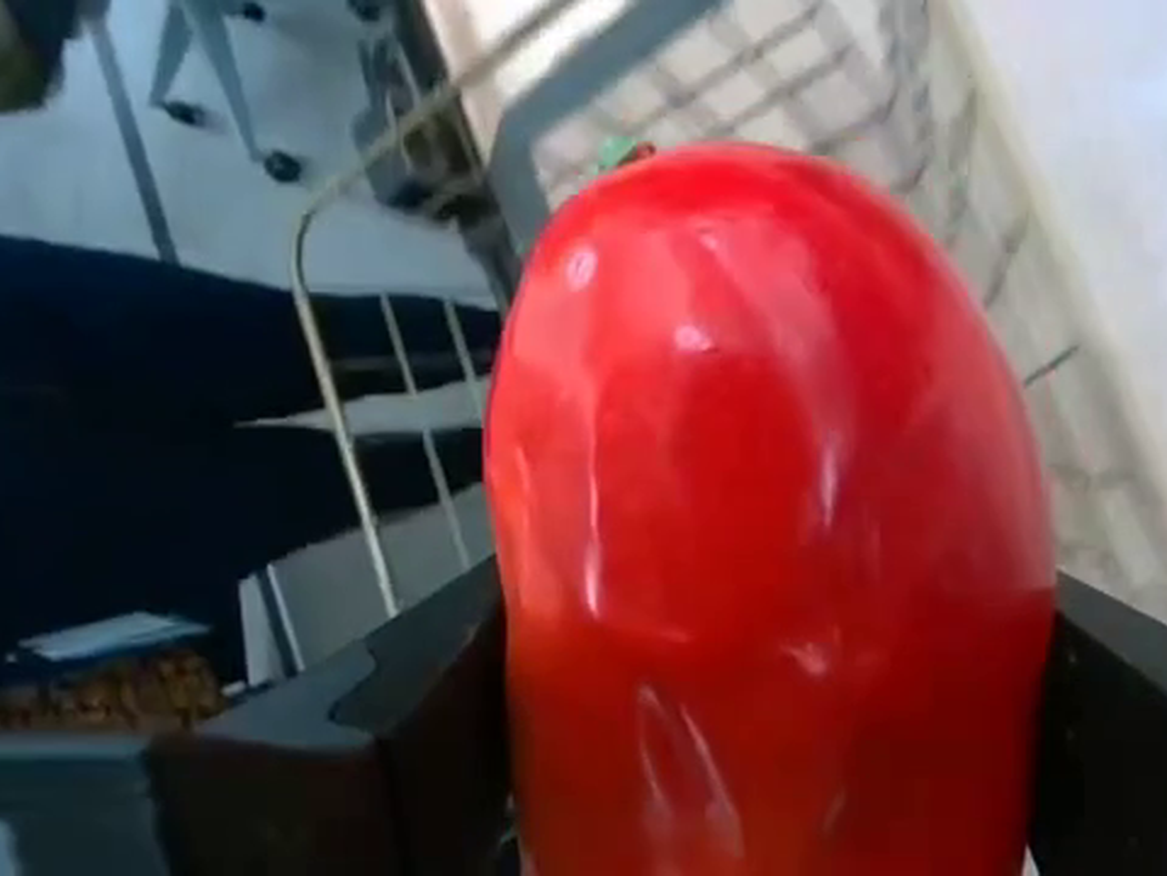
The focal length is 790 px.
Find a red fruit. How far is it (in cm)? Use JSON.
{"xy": [767, 487], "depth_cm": 6.4}
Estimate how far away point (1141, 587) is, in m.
0.254
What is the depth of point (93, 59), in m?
1.864
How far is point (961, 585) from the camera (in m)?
0.068
